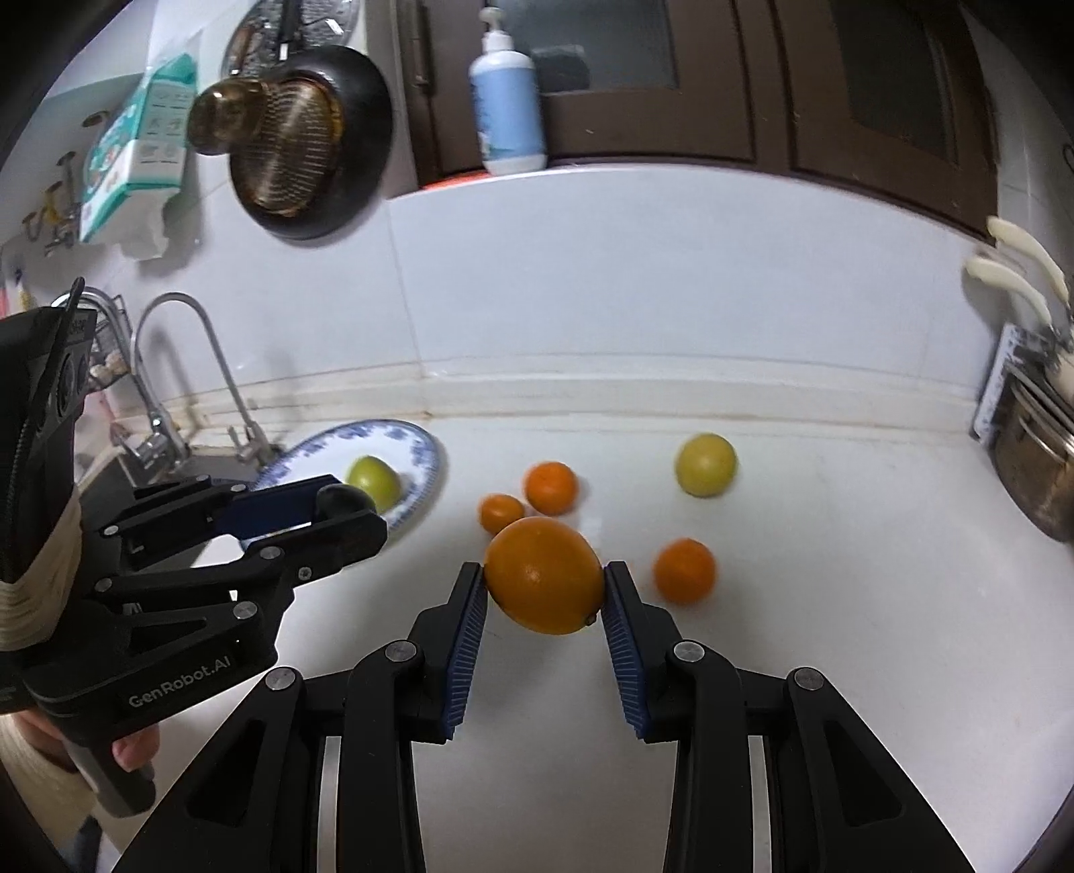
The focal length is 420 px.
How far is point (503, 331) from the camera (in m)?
0.403
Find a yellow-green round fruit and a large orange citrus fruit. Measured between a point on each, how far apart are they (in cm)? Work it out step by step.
Yellow-green round fruit: pixel (706, 465), depth ~ 29.2 cm
Large orange citrus fruit: pixel (550, 483), depth ~ 30.3 cm
Gap across the image ~ 11.7 cm
Depth gap = 30.3 - 29.2 = 1.1 cm
Total distance = sqrt(gap across the image**2 + depth gap**2) = sqrt(11.7**2 + 1.1**2) = 11.8 cm
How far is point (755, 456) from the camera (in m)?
0.347
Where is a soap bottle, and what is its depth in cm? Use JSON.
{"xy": [512, 134], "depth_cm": 28.5}
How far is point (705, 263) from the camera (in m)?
0.325
